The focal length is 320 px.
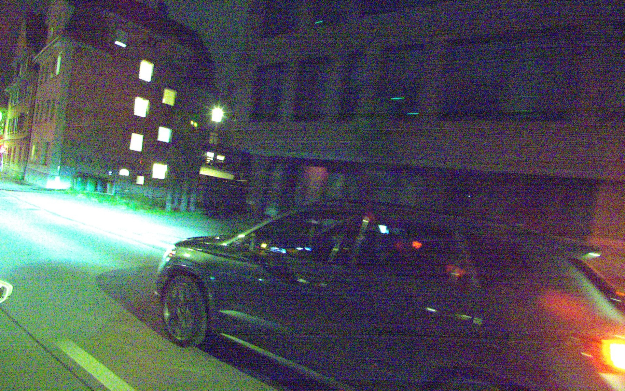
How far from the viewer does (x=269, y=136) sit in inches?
627

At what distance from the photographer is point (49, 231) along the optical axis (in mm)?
8003

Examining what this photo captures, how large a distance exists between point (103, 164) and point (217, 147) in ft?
69.4

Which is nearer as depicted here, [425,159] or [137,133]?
[425,159]

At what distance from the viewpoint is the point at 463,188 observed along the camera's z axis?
12748mm

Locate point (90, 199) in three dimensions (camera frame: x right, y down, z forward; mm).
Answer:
(-12008, -236, 17223)

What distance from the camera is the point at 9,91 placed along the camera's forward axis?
39.3m

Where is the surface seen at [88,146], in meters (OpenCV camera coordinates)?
(-16.52, -4.07, 23.50)

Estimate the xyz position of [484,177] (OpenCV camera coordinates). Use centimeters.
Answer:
(653, -101, 1233)

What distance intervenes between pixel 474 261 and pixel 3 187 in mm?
26518

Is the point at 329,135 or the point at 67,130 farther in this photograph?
the point at 67,130

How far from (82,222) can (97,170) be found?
1713cm

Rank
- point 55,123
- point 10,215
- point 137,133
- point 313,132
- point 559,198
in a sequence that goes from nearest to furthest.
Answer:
point 10,215 → point 559,198 → point 313,132 → point 55,123 → point 137,133

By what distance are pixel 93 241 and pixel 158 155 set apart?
72.0 ft

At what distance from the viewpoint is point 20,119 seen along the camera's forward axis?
33862 mm

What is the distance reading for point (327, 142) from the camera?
46.0ft

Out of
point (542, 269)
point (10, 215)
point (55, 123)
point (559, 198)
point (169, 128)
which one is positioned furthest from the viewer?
point (169, 128)

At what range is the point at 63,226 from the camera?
9.10m

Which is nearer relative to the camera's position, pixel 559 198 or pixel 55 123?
pixel 559 198

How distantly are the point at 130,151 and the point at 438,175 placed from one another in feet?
77.2

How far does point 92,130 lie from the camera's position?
77.5 ft

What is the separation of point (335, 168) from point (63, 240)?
11.3 m

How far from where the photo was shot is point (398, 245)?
95.4 inches
